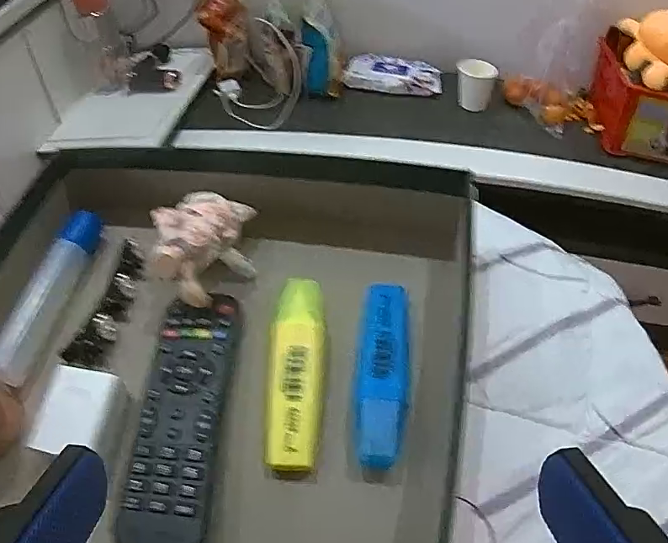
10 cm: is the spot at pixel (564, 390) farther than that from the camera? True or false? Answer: true
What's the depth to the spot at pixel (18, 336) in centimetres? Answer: 26.0
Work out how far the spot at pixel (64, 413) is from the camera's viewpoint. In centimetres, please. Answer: 22.6
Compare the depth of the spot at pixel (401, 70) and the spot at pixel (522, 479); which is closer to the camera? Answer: spot at pixel (522, 479)
